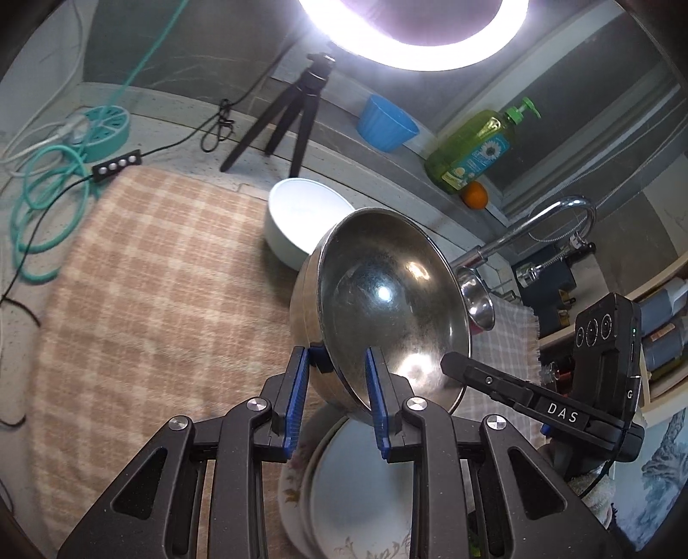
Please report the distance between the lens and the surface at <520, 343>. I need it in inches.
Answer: Relative to the camera, the surface at <520, 343> sits at a depth of 21.9 inches.
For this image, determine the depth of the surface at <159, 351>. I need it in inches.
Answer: The distance from the camera to the surface at <159, 351> is 6.8 inches.
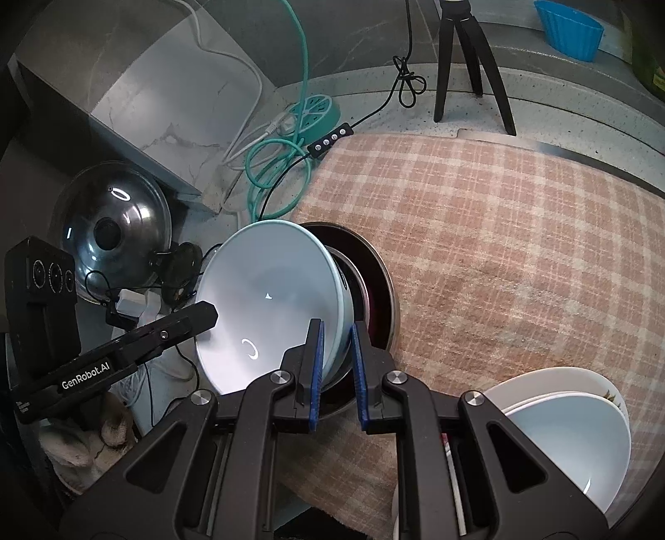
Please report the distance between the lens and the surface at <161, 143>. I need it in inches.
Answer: Relative to the camera, the surface at <161, 143> sits at a depth of 12.8 inches.
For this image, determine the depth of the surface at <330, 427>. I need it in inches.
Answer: The distance from the camera to the surface at <330, 427> is 7.9 inches.
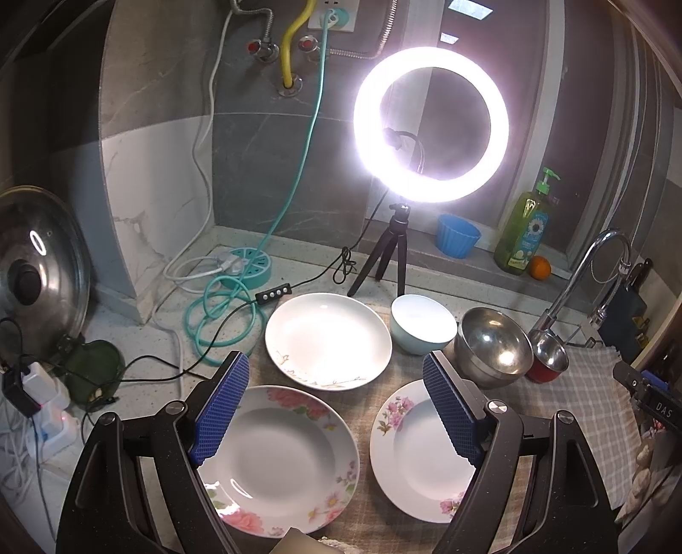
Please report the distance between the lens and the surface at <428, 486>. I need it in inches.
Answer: Relative to the camera, the surface at <428, 486> sits at a depth of 8.9 inches.
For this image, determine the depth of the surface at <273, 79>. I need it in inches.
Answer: The distance from the camera to the surface at <273, 79> is 15.1 inches.
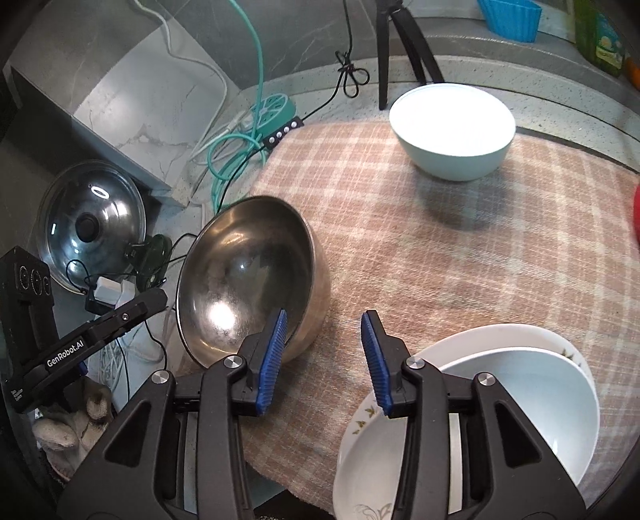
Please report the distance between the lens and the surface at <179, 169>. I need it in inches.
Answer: Relative to the camera, the surface at <179, 169> sits at a depth of 16.8 inches.
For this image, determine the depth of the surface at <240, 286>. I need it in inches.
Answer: The distance from the camera to the surface at <240, 286> is 8.3 inches.
